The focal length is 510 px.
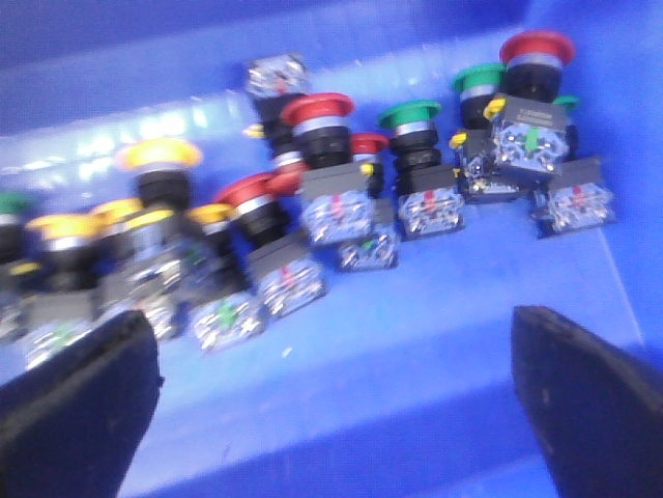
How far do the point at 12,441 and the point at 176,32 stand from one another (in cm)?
30.7

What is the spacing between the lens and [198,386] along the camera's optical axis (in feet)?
0.935

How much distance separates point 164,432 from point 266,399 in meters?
0.057

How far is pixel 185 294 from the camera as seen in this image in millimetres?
248

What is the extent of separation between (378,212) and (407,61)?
11.3 centimetres

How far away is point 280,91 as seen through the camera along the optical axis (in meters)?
0.295

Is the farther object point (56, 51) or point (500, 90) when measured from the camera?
point (56, 51)

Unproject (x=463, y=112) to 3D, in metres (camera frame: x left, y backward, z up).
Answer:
(-0.078, -0.304, 0.068)

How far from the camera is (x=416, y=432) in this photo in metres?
0.285

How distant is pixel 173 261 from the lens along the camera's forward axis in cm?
23.6

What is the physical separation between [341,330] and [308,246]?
5.6 centimetres

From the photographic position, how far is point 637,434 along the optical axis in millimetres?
68

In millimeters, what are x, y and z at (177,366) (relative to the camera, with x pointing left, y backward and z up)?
(87, -286, -79)

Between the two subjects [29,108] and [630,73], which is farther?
[29,108]

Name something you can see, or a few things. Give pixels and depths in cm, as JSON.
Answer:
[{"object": "red button", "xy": [318, 109], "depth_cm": 26.6}, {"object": "yellow button", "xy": [159, 157], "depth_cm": 25.5}, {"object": "blue bin", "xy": [435, 342], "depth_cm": 29.8}]

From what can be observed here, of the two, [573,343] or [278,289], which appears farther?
[278,289]

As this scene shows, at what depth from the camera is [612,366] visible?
0.242 ft

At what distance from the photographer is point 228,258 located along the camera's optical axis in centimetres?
27.6
